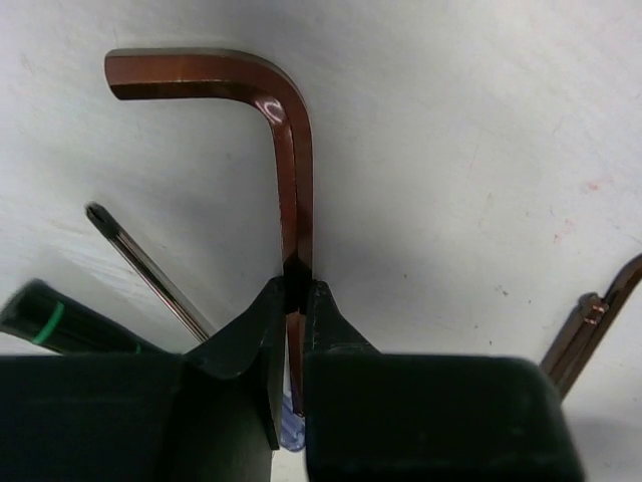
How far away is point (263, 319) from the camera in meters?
0.101

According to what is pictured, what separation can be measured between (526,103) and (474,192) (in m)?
0.029

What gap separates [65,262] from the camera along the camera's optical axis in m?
0.136

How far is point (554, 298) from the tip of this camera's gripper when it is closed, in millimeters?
109

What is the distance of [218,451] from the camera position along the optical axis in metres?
0.054

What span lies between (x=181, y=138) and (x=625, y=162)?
0.134 m

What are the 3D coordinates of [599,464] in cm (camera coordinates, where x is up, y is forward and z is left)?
(-17.6, 31.3, -22.9)

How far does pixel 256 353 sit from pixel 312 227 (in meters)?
0.057

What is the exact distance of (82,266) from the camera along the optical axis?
13.7 cm

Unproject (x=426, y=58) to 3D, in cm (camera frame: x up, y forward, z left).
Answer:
(4.6, 9.7, -2.8)

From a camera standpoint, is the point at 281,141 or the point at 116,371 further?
the point at 281,141

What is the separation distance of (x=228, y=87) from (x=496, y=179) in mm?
84

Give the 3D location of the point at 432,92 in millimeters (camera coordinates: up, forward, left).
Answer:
(40, 103, -31)

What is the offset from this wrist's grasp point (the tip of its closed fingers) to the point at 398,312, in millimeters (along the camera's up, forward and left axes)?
(-12, 16, -41)

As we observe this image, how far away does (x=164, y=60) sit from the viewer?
91 millimetres

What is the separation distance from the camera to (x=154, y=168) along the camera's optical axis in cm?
11.3

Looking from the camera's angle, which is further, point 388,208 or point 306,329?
point 388,208

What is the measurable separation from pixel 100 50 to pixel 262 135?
0.043 metres

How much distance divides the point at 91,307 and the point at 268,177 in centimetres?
9.2

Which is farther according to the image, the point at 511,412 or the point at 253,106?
the point at 253,106

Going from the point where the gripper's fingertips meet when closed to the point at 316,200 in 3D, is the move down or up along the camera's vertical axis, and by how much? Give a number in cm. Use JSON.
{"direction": "up", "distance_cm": 3.1}

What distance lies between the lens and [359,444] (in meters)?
0.030

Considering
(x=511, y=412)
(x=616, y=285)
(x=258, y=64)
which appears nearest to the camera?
(x=511, y=412)

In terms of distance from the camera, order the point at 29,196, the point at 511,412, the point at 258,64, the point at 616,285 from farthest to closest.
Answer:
the point at 616,285 > the point at 29,196 > the point at 258,64 > the point at 511,412

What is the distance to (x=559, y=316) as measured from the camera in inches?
6.86

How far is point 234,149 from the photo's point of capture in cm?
11.1

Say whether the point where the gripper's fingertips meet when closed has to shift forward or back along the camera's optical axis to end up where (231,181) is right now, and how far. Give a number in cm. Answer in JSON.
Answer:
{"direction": "back", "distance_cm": 3.2}
